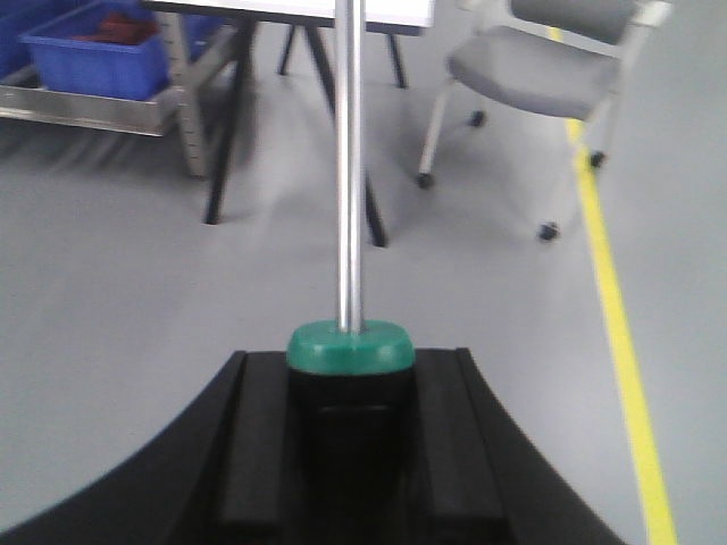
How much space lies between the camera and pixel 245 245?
1712mm

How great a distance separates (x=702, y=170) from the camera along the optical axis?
2.111 meters

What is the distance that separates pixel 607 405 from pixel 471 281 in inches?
18.77

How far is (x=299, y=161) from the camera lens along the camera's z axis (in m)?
2.041

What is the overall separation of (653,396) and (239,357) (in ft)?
5.028

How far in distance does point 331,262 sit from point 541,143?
1.052 meters

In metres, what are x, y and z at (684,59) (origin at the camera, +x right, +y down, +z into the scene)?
(1.650, -0.921, 2.803)

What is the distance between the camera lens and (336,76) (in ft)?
0.374

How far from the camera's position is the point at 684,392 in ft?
4.606

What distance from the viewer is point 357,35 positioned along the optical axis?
11.0 cm

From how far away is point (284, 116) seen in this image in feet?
7.431

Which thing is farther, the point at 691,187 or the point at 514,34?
the point at 691,187

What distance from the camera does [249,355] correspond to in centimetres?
11.1

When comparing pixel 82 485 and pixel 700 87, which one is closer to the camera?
pixel 82 485

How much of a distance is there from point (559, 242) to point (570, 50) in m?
0.602

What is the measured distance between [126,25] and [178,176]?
1.692 feet

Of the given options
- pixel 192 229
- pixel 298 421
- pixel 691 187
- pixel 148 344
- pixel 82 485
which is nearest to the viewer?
pixel 298 421

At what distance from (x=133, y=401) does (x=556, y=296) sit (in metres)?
1.153

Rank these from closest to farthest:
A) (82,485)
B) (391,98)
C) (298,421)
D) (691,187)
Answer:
(298,421) < (82,485) < (691,187) < (391,98)

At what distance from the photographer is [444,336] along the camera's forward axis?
1488 millimetres

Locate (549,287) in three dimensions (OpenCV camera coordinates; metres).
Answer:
(0.576, 0.123, 1.638)

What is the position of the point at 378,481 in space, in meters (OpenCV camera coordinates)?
(0.005, 0.043, 0.102)

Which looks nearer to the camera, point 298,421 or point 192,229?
point 298,421
